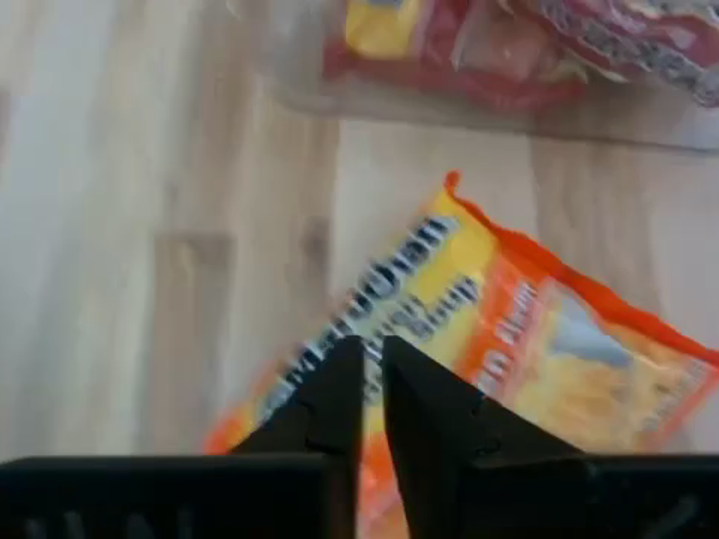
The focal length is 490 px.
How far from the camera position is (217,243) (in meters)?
0.229

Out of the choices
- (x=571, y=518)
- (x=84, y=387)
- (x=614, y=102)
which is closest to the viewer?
(x=571, y=518)

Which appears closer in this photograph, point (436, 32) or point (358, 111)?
point (436, 32)

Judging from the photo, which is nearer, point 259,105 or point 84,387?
point 84,387

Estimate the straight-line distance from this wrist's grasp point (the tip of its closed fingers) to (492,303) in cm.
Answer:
12.2

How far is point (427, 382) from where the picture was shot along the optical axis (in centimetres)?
8.1

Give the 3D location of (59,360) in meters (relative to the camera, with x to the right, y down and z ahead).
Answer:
(-0.136, 0.041, 0.208)

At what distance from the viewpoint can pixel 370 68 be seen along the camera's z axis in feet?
0.772

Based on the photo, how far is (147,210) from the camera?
0.774 ft

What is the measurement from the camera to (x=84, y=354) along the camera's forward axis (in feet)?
0.687

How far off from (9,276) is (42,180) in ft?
0.176

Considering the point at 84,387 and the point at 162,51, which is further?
the point at 162,51

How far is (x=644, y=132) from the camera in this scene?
245mm

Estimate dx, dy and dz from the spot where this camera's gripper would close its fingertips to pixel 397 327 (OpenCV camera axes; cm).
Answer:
(1.4, 0.5, 10.5)

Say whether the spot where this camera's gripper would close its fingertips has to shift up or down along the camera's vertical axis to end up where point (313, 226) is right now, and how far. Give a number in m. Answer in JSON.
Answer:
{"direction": "up", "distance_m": 0.040}

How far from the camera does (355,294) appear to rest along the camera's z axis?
0.220m

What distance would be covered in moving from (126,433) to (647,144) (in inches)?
10.87

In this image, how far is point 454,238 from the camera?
0.753 ft

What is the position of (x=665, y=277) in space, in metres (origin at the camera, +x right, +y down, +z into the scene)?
(0.134, 0.004, 0.221)

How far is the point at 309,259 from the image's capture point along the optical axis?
8.90 inches

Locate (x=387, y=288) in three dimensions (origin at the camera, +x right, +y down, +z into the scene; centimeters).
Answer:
(1.2, 0.8, 22.1)

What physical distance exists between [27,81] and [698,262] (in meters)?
0.360

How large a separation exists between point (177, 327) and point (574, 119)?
0.216 metres

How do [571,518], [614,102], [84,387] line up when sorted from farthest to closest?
1. [614,102]
2. [84,387]
3. [571,518]

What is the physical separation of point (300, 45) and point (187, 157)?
9.1 cm

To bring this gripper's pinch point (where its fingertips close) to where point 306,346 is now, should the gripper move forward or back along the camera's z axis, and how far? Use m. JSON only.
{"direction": "forward", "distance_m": 0.102}

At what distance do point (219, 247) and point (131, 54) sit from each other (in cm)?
13.8
